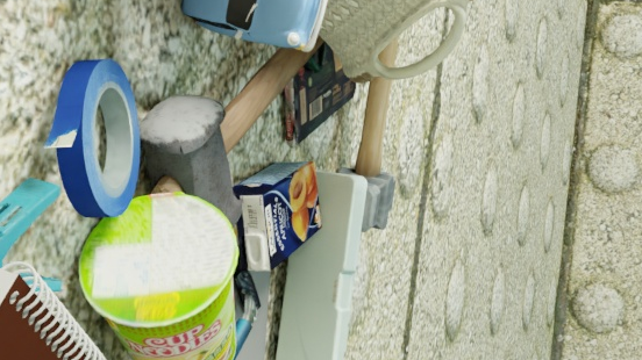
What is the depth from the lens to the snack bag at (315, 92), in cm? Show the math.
Edges: (285, 140), (355, 82)
Physical span parallel to the image plane ≈ 8.4 cm
Apparent span = √((355 - 285)² + (140 - 82)²) = 91 px
Focal length ≈ 1070 px
Depth = focal length · physical span / apparent span = 1070 · 8.4 / 91 = 98.8 cm
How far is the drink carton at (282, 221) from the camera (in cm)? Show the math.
Edges: (261, 169), (299, 247)
Physical span parallel to the image plane ≈ 7.0 cm
Apparent span = √((299 - 261)² + (247 - 169)²) = 87 px
Depth = focal length · physical span / apparent span = 1070 · 7.0 / 87 = 86.1 cm
